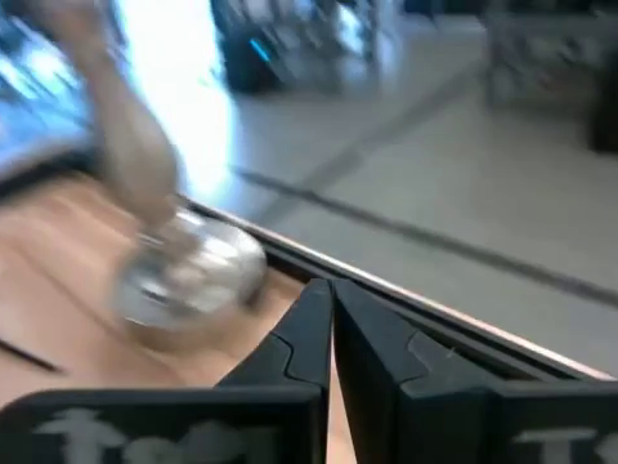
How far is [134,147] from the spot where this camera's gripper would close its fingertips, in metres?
0.210

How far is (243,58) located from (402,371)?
11.287ft

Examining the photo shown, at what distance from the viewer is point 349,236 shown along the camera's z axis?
1.801 metres

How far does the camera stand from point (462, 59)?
3556 millimetres

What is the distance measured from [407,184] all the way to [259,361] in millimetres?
2087

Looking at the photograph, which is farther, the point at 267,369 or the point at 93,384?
the point at 93,384

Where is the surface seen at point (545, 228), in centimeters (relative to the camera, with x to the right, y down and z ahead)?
(94.4, -1.3, 169.1)

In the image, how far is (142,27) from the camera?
4.224m

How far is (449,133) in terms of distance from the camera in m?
2.487

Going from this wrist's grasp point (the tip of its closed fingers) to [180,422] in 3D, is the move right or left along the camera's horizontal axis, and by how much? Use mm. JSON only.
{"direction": "left", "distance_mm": 18}

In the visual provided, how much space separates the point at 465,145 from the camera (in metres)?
2.345

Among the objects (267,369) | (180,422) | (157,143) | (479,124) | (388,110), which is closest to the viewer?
(180,422)

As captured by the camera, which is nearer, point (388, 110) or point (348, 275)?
point (348, 275)

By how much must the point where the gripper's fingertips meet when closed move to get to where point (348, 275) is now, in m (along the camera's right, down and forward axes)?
(0.025, 0.018, 0.241)

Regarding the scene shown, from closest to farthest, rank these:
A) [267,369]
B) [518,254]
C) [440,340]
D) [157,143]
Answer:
[267,369] → [157,143] → [440,340] → [518,254]

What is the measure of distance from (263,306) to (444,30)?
4.778 metres

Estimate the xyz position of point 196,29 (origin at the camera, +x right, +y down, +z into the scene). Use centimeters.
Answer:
(-112.5, -202.5, 411.9)

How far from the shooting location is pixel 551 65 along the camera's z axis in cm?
251.3

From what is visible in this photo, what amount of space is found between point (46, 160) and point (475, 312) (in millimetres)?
1271

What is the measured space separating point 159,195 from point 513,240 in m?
1.640

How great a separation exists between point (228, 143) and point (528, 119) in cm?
186.2

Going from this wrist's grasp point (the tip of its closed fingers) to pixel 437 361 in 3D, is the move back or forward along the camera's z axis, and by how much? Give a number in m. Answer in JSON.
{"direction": "back", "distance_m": 0.044}

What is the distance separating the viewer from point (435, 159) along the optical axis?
225.0 cm

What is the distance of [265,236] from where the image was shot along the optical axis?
408mm

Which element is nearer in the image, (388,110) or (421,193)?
(421,193)

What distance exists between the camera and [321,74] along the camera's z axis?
3.460 meters

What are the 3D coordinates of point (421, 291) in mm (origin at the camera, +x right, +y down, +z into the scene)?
(397, 211, 1493)
